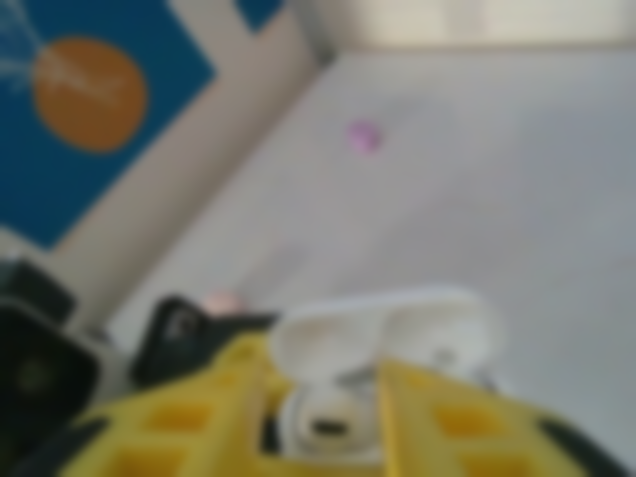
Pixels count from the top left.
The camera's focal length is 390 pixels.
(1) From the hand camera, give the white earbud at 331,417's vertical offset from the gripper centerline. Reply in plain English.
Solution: Around 0.8 centimetres down, I think.
